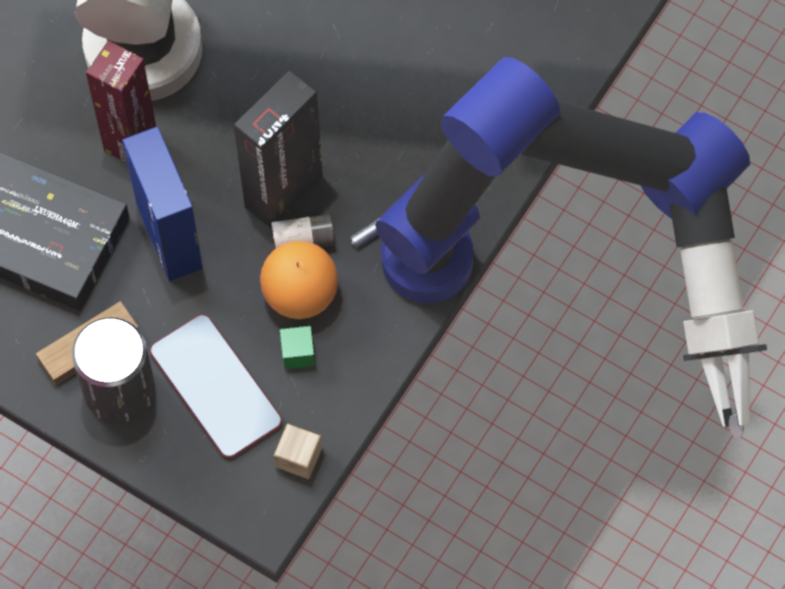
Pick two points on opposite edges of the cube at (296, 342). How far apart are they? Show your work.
Actual size ≈ 4.1 cm
Edge pixels: (295, 328), (299, 367)
Size in pixels = √((299 - 295)² + (367 - 328)²) = 39 px
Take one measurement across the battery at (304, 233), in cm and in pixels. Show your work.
Actual size ≈ 6.1 cm
Edge pixels: (273, 238), (332, 229)
Size in pixels = √((332 - 273)² + (238 - 229)²) = 60 px
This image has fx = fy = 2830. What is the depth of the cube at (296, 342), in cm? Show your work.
Depth = focal length · actual size / size in pixels = 2830 · 4.1 / 39 = 297.5 cm
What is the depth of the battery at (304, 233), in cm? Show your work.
Depth = focal length · actual size / size in pixels = 2830 · 6.1 / 60 = 287.7 cm
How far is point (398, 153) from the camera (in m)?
2.998
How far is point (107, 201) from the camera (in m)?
2.939
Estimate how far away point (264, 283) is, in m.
2.883
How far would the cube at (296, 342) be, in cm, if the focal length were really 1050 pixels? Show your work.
Depth = focal length · actual size / size in pixels = 1050 · 4.1 / 39 = 110.4 cm
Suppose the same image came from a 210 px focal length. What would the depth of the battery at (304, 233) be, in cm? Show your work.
Depth = focal length · actual size / size in pixels = 210 · 6.1 / 60 = 21.4 cm
